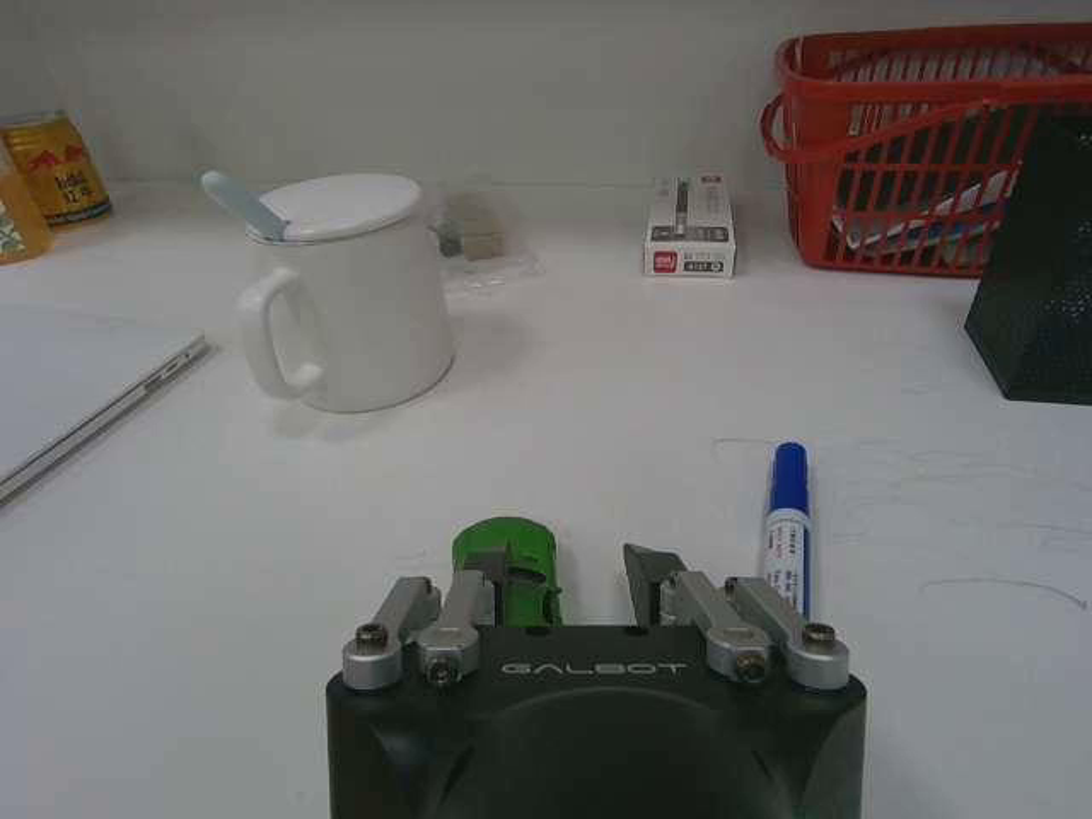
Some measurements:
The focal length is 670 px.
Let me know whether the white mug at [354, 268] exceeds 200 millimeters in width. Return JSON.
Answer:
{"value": false}
